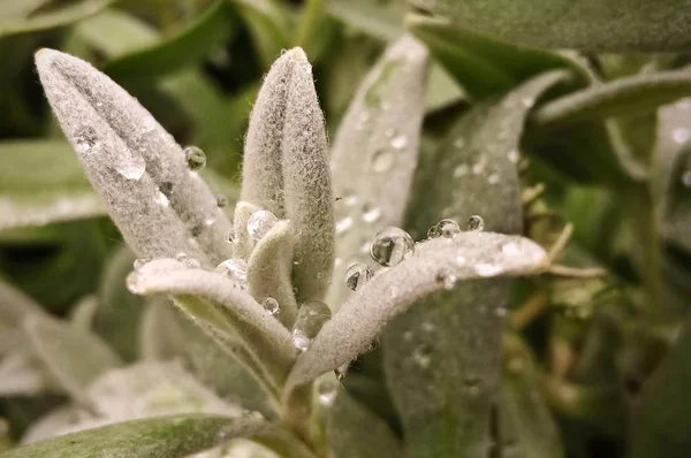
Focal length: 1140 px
the pale fuzzy leaf underside at (378,153) measured width	0.009 m.
more remote of the transparent water bead at (309,322) and the pale fuzzy leaf underside at (378,153)	The pale fuzzy leaf underside.
